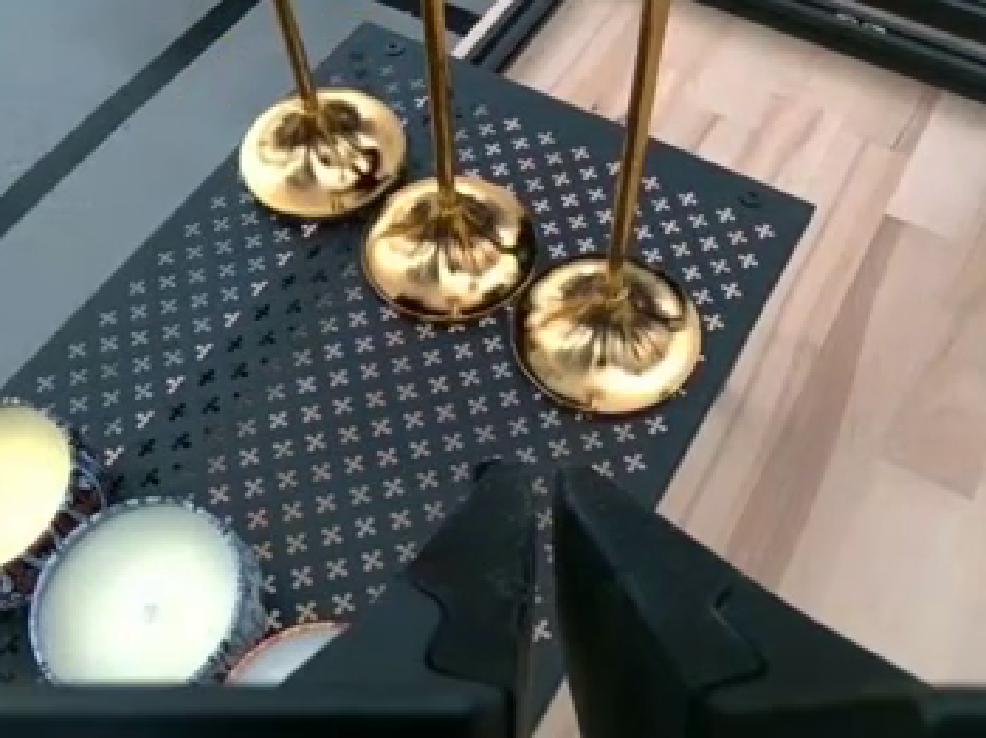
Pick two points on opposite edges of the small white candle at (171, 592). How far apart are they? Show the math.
Actual size ~ 6.1 cm
Endpoints: (38, 592), (252, 592)
Apparent size = 252 - 38 = 214 px
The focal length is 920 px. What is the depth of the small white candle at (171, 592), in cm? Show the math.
Depth = focal length * actual size / apparent size = 920 * 6.1 / 214 = 26.2 cm
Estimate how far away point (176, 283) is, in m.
0.35
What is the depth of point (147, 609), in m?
0.25
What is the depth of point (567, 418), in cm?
31.3
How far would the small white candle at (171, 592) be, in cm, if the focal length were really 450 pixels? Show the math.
Depth = focal length * actual size / apparent size = 450 * 6.1 / 214 = 12.8 cm
